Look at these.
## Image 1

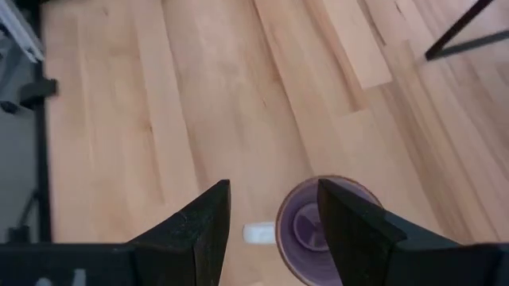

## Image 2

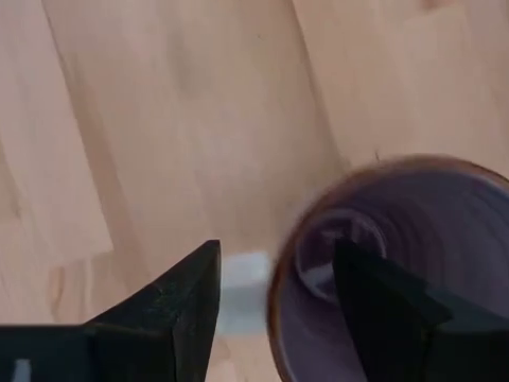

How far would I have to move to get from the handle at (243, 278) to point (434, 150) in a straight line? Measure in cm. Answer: Approx. 13.1 cm
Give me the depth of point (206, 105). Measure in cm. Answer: Approx. 19.9 cm
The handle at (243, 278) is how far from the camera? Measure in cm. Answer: Approx. 19.7 cm
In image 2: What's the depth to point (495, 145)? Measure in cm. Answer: Approx. 19.8 cm
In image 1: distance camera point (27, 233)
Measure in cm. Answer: Approx. 30.4 cm
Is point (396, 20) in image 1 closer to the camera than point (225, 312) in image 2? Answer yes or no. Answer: No
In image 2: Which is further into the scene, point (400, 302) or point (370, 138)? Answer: Point (370, 138)
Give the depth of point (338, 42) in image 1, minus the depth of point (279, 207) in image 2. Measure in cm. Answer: 15.3 cm
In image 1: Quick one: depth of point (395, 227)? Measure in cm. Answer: Approx. 6.5 cm
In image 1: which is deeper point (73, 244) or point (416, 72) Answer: Point (416, 72)
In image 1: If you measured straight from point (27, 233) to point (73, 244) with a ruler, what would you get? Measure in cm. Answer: Approx. 37.4 cm
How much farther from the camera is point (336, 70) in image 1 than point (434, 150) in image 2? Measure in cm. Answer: 14.2 cm
